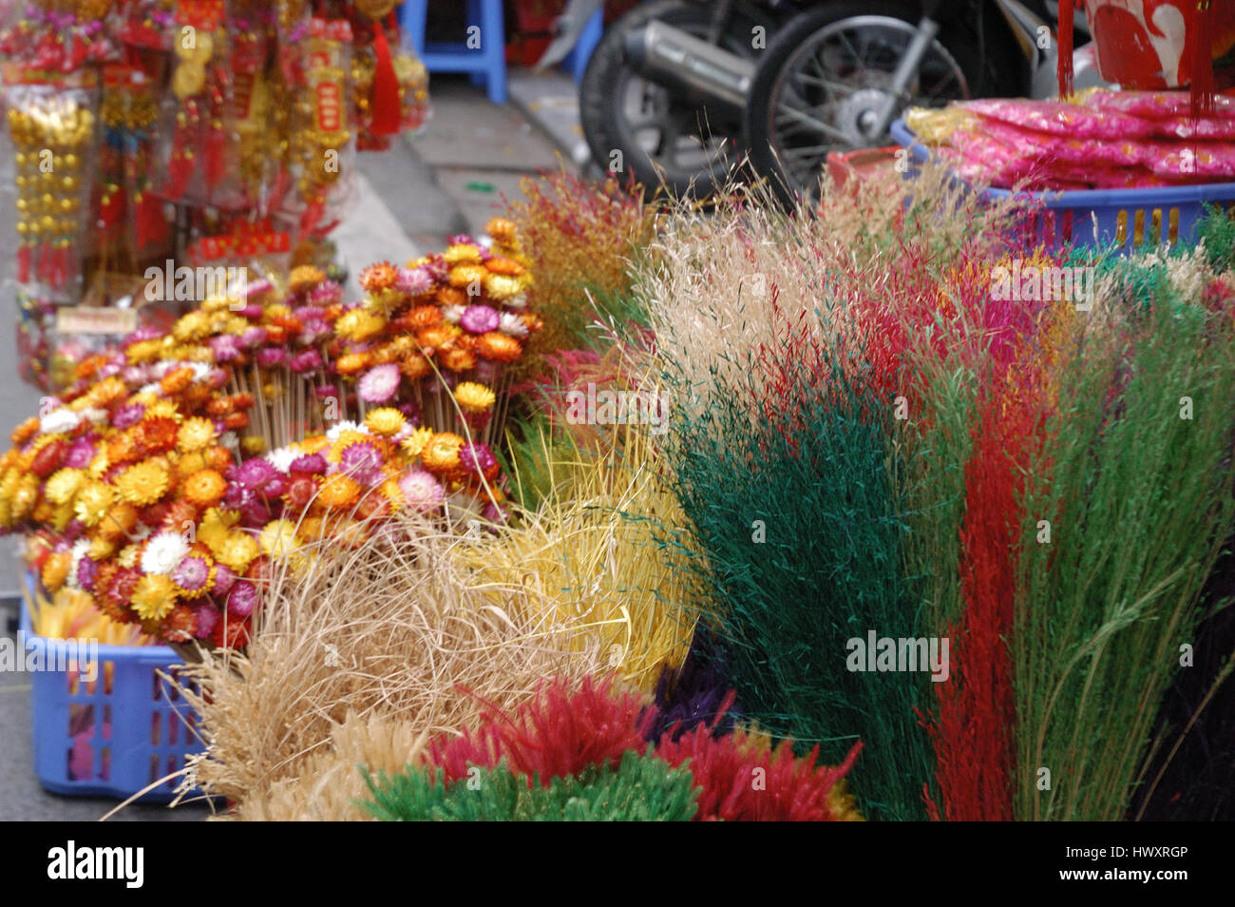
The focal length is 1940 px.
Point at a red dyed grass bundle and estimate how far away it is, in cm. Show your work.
Position in the image: (621, 729)
Endpoints: (436, 741), (844, 788)
Size in pixels = sqrt((844 - 436)**2 + (788 - 741)**2) = 411 px
Actual size ~ 34.0 cm
Distance from the camera = focal length * actual size / size in pixels = 1940 * 34.0 / 411 = 160.5 cm
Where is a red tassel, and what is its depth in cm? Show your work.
Position in the image: (384, 87)
Endpoints: (379, 23), (387, 135)
Size in pixels = sqrt((387 - 379)**2 + (135 - 23)**2) = 112 px
Actual size ~ 18.7 cm
Distance from the camera = focal length * actual size / size in pixels = 1940 * 18.7 / 112 = 323.9 cm
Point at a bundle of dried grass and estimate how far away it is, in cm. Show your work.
Position in the image: (365, 671)
Endpoints: (190, 763), (535, 589)
Size in pixels = sqrt((535 - 190)**2 + (763 - 589)**2) = 386 px
Actual size ~ 35.7 cm
Distance from the camera = focal length * actual size / size in pixels = 1940 * 35.7 / 386 = 179.4 cm
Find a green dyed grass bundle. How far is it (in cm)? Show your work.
Position in the image: (807, 563)
Endpoints: (754, 362), (877, 819)
Size in pixels = sqrt((877 - 754)**2 + (819 - 362)**2) = 473 px
Actual size ~ 40.4 cm
Distance from the camera = focal length * actual size / size in pixels = 1940 * 40.4 / 473 = 165.7 cm
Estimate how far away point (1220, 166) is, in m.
2.387
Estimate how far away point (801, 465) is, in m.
1.639
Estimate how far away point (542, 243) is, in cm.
243.7
